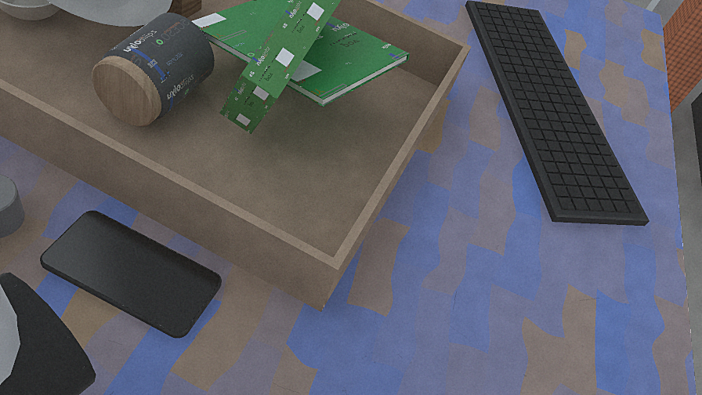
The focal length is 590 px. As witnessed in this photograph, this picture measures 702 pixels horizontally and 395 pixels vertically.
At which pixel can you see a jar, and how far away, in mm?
(153,69), 594 mm

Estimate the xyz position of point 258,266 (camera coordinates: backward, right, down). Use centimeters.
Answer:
(-55.2, -8.6, 6.4)

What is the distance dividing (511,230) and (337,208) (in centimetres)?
20.5

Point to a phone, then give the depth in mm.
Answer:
(132, 273), 529 mm

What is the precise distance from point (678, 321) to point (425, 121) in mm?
354

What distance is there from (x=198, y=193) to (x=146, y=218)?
9.2 centimetres

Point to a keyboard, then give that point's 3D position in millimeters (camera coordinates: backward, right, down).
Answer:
(553, 120), at (-802, 274, -104)

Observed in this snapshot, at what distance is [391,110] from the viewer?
29.85 inches

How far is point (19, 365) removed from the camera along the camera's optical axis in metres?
0.277

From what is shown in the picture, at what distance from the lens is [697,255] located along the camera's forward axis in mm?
1922

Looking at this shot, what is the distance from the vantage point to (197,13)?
0.789m

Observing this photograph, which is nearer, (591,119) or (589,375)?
(589,375)

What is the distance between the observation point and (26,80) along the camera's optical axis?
0.648 metres

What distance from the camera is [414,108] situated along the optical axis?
771mm

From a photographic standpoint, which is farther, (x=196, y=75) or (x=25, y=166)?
(x=196, y=75)

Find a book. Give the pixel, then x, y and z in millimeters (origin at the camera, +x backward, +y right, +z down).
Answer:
[325,62], at (-645, -28, -147)

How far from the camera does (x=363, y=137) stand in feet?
2.344

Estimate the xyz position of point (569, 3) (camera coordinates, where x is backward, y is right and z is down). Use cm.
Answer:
(-105.7, 38.9, -34.5)

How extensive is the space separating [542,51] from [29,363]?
2.699 ft

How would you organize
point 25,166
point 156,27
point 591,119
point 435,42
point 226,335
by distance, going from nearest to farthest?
point 226,335
point 25,166
point 156,27
point 435,42
point 591,119

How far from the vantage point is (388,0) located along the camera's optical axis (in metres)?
0.925
